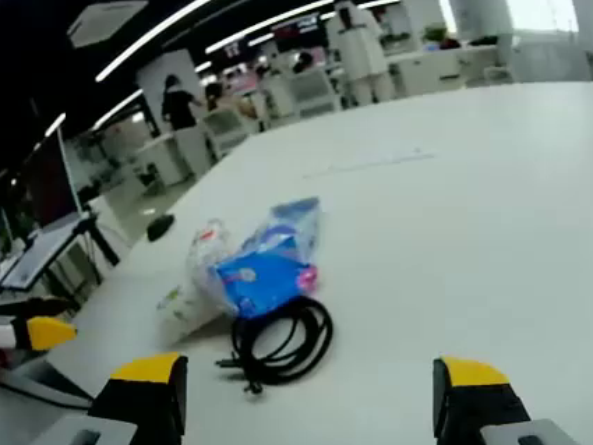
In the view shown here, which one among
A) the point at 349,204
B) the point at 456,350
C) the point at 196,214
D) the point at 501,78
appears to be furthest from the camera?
the point at 501,78

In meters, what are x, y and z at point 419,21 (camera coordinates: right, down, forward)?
(2.373, -3.928, 4.420)

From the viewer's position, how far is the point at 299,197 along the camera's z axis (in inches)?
23.43

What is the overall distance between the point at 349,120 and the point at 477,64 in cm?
287.9

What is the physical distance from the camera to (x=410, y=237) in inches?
14.75

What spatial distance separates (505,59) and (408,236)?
3.266m

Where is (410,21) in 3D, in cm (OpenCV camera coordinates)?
(220.7, -392.2, 446.5)

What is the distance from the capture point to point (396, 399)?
0.675ft

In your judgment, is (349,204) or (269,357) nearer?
(269,357)

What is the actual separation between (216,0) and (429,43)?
3.664 meters

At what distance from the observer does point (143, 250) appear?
0.663 metres

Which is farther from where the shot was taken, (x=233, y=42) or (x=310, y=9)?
(x=310, y=9)

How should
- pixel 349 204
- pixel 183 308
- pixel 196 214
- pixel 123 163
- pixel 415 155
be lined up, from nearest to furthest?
pixel 183 308 → pixel 349 204 → pixel 415 155 → pixel 196 214 → pixel 123 163

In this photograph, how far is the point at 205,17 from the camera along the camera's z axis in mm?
4359

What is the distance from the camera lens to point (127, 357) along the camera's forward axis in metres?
0.352

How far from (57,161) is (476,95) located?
4.270 feet

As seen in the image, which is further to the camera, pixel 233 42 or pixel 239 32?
pixel 239 32

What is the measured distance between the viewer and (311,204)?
0.494m

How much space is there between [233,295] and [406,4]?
6286 millimetres

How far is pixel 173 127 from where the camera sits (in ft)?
11.212

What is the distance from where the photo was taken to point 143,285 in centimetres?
51.6

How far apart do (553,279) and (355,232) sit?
0.284 metres

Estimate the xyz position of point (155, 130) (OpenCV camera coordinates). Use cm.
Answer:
(-268.1, -174.0, 496.3)
